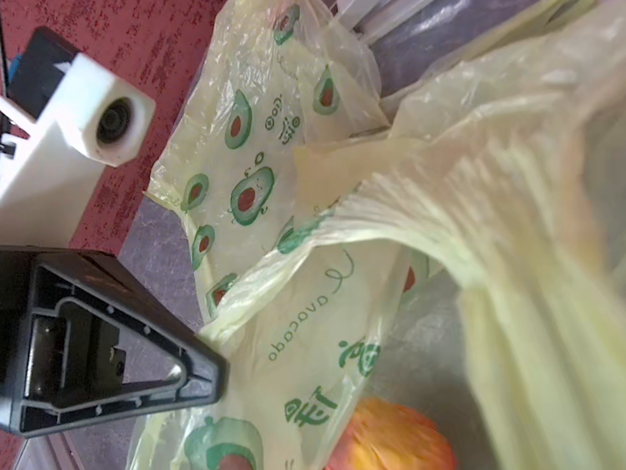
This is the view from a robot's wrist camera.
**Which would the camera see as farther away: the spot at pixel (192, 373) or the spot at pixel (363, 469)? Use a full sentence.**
Of the spot at pixel (192, 373) and the spot at pixel (363, 469), the one sitting further away is the spot at pixel (363, 469).

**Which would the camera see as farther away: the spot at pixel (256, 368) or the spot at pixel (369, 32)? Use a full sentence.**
Of the spot at pixel (256, 368) and the spot at pixel (369, 32), the one sitting further away is the spot at pixel (369, 32).

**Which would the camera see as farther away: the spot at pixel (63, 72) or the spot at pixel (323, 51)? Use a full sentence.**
Of the spot at pixel (63, 72) and the spot at pixel (323, 51), the one sitting further away is the spot at pixel (323, 51).

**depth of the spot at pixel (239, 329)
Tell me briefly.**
The depth of the spot at pixel (239, 329) is 16.0 cm.

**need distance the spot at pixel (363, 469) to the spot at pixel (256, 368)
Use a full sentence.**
The Euclidean distance from the spot at pixel (363, 469) to the spot at pixel (256, 368) measures 10.0 cm.

